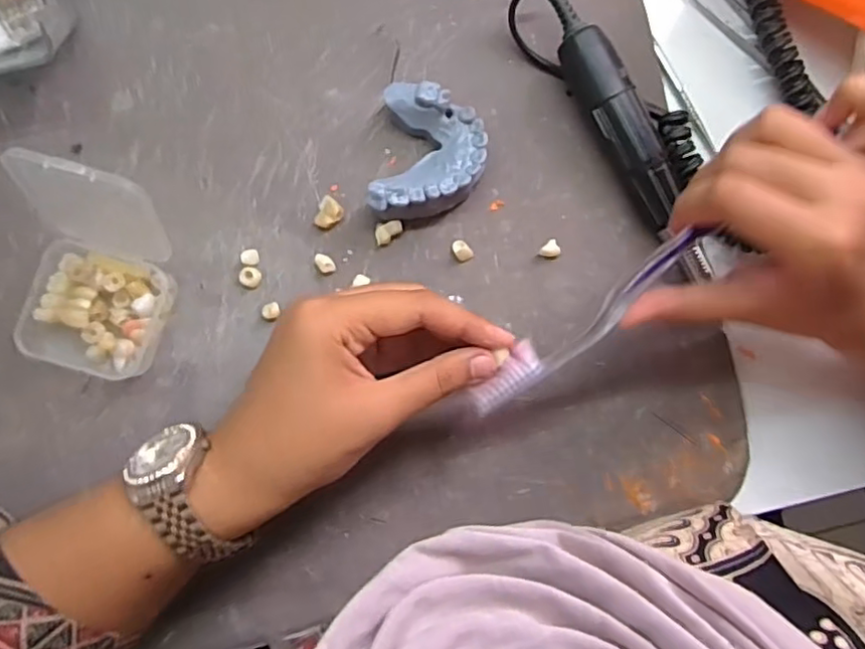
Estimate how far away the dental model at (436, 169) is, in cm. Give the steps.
Edges: (427, 81), (427, 218)
Actual span ≈ 6.8 cm
Apparent span = 218 − 81 = 137 px
Focal length ≈ 630 px
Distance = focal length × actual span / apparent span = 630 × 6.8 / 137 = 31.3 cm
